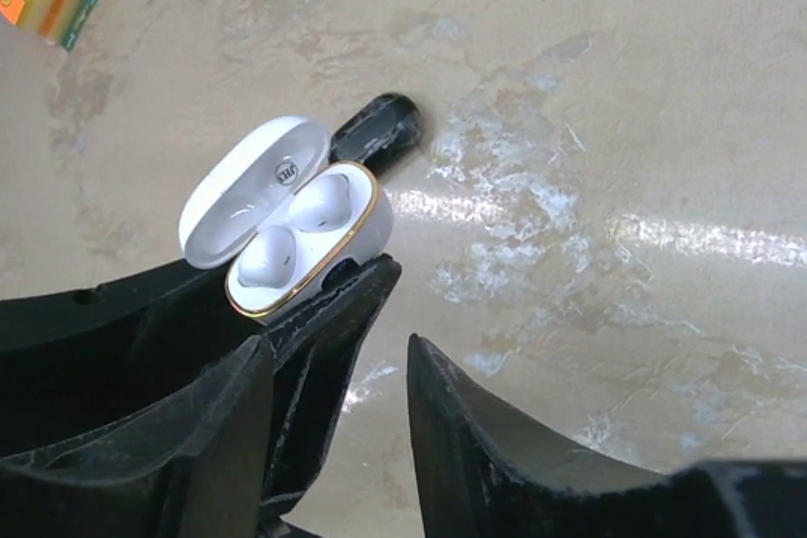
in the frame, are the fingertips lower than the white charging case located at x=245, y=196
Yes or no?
yes
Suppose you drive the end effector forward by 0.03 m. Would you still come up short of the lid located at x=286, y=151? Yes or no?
yes
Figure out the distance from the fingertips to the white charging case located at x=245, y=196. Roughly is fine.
~5 cm
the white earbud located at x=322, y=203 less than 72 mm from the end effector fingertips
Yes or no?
yes
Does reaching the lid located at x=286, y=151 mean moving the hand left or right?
left
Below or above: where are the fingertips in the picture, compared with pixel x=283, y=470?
above
